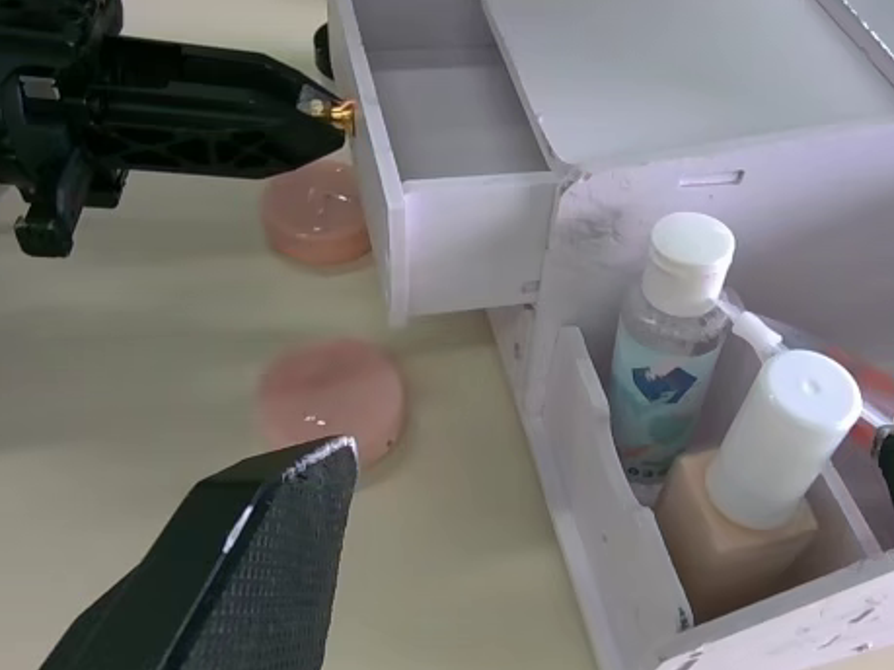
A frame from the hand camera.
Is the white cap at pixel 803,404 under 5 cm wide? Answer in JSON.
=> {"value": true}
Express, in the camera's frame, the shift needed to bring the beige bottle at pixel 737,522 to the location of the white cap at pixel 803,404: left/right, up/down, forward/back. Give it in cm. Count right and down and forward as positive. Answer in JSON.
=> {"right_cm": 0.8, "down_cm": -3.1, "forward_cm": -2.7}
